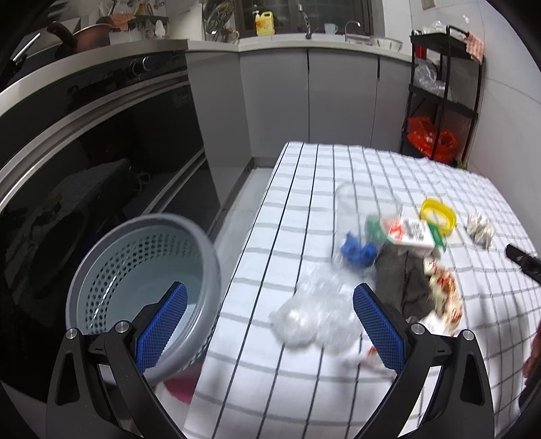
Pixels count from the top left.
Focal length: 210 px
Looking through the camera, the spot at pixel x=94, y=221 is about 11.8 in away.
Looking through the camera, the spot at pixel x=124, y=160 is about 14.1 in away.
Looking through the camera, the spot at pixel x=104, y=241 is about 10.8 in away.
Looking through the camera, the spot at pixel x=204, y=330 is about 7.2 in away.
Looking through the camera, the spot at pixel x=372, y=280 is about 8.7 in away.
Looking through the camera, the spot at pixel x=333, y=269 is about 9.4 in away.
